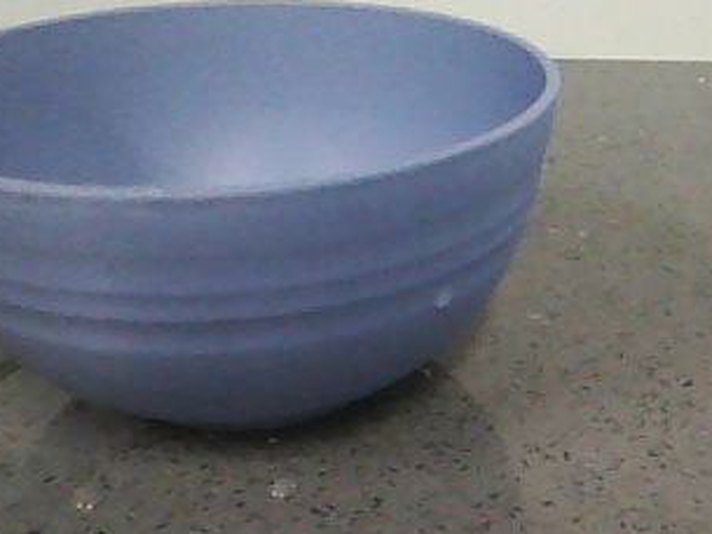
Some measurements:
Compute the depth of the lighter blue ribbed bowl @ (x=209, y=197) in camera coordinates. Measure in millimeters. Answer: 199 millimeters
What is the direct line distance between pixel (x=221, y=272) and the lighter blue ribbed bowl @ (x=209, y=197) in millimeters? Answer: 15 millimeters
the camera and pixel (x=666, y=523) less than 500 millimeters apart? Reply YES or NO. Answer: YES
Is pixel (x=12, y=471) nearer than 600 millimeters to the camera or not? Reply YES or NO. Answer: YES
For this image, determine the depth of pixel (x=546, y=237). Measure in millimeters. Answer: 363 millimeters
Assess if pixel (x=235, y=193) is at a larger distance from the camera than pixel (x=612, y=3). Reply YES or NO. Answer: NO
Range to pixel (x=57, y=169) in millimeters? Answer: 316 millimeters
